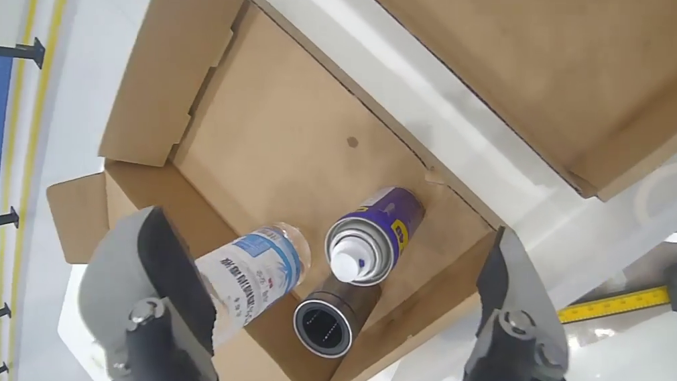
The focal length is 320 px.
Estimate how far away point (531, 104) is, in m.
0.21
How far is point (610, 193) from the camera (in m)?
0.15
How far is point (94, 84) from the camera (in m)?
1.63
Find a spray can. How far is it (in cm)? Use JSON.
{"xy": [365, 242], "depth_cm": 17.5}
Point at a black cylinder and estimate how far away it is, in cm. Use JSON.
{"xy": [330, 318], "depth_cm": 25.7}
